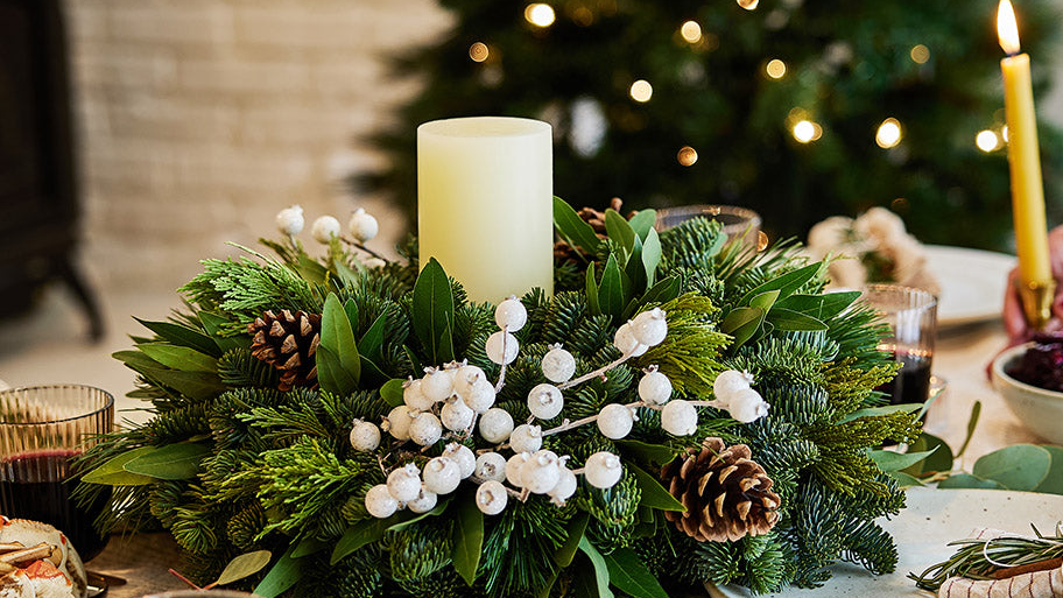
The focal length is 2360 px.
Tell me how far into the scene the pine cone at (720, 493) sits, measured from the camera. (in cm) 112.3 centimeters
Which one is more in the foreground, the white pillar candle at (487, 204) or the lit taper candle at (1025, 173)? the white pillar candle
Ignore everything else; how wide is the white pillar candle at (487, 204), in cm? 7.1 centimeters
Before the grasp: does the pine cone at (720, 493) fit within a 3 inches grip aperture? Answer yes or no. yes
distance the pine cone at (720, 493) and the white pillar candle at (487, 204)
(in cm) 20.7 centimeters
